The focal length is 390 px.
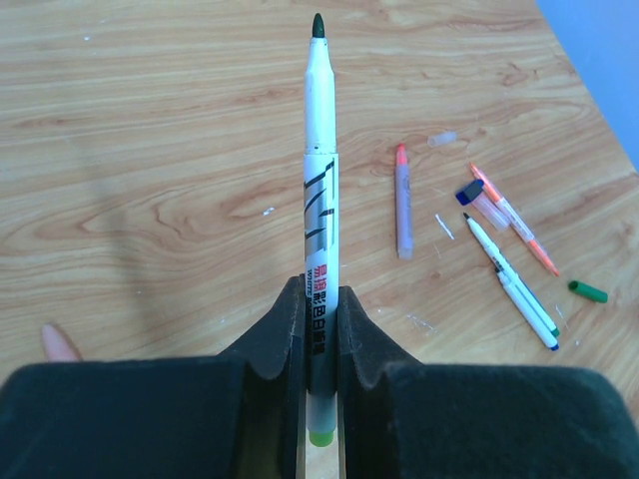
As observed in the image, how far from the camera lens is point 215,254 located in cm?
24.3

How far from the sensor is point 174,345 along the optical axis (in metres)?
0.22

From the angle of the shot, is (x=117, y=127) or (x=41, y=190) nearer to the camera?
(x=41, y=190)

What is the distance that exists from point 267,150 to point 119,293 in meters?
0.14

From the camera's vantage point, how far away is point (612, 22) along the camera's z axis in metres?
0.54

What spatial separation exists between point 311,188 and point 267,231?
16.0cm

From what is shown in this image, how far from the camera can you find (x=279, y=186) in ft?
0.91

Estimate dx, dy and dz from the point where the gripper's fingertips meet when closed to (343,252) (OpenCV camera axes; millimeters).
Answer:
(14, -11, 134)

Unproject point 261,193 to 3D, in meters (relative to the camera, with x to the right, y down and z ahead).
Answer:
(-0.045, -0.035, 0.271)

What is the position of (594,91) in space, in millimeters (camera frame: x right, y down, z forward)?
(400, -226, 573)

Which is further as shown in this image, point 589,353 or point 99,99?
point 589,353

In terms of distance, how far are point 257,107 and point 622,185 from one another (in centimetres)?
47.7

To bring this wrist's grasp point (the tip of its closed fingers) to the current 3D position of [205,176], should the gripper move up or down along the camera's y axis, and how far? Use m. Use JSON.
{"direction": "up", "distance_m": 0.063}

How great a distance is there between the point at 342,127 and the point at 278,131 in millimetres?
59

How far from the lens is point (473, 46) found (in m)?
0.45

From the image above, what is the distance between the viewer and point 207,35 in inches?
11.61

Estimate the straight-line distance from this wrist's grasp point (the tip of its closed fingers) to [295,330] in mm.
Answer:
52

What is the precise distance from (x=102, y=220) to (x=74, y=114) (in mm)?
71

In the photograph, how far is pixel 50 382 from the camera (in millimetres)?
33

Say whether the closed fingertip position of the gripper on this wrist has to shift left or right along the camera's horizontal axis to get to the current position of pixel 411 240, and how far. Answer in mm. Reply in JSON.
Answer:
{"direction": "right", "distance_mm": 67}

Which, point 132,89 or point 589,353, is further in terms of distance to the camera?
point 589,353

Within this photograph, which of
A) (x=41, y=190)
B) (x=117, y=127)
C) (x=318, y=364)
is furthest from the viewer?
(x=117, y=127)

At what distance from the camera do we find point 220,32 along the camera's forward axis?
0.30 meters

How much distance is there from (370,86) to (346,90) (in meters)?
0.03

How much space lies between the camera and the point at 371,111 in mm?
343

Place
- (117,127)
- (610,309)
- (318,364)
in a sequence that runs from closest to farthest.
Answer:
(318,364) → (117,127) → (610,309)

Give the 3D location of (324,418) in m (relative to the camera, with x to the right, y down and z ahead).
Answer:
(0.000, 0.053, 0.117)
